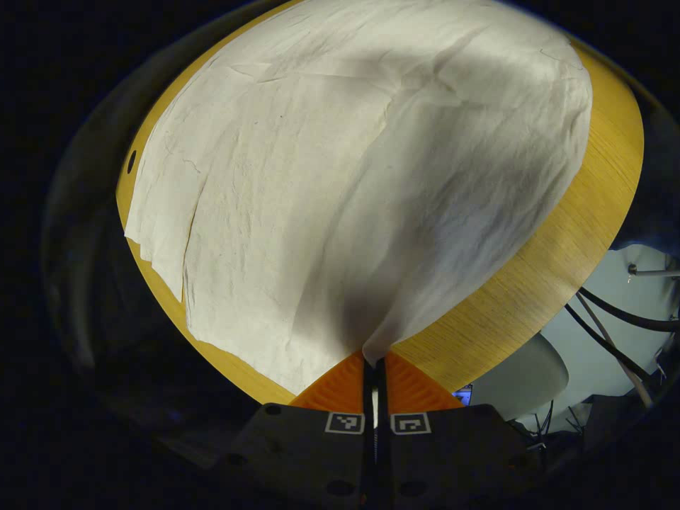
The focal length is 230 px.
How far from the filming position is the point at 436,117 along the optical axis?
84 mm

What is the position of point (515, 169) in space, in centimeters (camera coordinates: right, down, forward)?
(8.1, -4.8, 7.6)

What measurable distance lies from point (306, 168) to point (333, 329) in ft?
0.356

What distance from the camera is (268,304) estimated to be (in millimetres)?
154

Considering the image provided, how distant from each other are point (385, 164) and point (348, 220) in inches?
1.47

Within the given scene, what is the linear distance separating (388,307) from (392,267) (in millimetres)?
26

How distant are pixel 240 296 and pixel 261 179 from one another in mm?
99

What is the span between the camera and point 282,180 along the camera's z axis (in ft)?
0.409

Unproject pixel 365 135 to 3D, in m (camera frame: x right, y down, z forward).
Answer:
(0.010, -0.070, 0.101)

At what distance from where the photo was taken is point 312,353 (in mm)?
147

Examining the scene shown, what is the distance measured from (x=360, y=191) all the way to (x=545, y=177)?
0.316ft

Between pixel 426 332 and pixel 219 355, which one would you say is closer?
pixel 426 332

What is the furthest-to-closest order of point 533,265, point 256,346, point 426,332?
point 256,346, point 426,332, point 533,265

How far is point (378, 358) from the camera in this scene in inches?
4.80

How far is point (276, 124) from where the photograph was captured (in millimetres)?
116

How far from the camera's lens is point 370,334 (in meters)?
0.125

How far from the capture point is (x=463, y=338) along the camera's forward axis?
0.348ft

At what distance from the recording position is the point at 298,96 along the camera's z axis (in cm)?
10.3

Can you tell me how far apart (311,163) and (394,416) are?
13.9cm

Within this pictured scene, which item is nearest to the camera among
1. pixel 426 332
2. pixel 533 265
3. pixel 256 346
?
pixel 533 265

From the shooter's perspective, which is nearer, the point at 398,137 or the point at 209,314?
the point at 398,137

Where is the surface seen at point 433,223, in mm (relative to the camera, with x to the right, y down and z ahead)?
(43, -17, 99)

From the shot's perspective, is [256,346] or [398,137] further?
[256,346]
